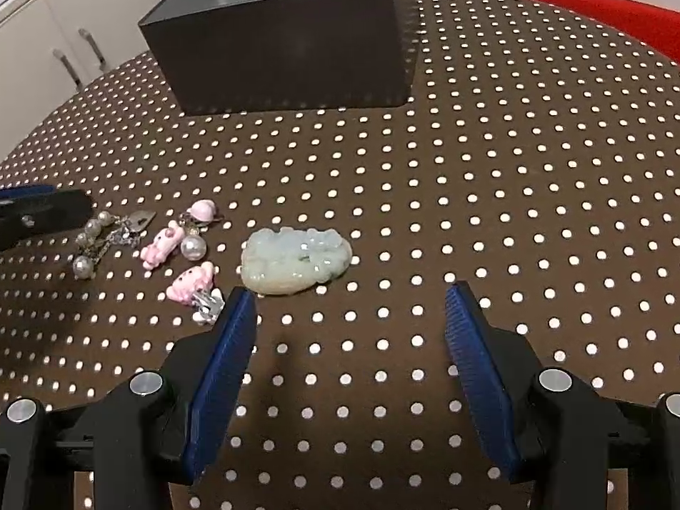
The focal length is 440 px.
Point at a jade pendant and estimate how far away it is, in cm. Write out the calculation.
Position in the image: (297, 261)
Endpoints: (240, 262), (351, 259)
Size in the image = sqrt((351 - 240)^2 + (262 - 259)^2) = 111 px
Real size: about 4.4 cm
Distance from the camera = focal length * real size / size in the image = 440 * 4.4 / 111 = 17.4 cm
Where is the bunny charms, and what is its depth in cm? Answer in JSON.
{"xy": [191, 284], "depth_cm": 17.0}
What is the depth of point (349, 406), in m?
0.131
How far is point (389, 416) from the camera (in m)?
0.126
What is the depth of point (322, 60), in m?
0.212
